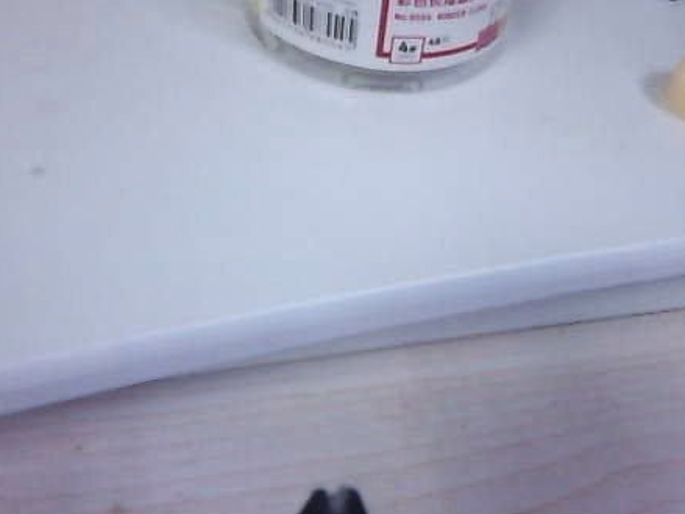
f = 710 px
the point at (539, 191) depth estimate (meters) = 0.21
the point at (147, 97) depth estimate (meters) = 0.23
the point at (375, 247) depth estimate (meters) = 0.19
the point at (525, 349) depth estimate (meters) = 0.24
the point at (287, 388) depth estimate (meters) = 0.23
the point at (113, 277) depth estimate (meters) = 0.18
